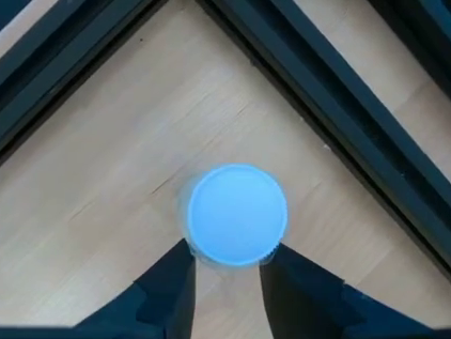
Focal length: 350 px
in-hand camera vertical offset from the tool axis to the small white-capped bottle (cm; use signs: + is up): 2.1
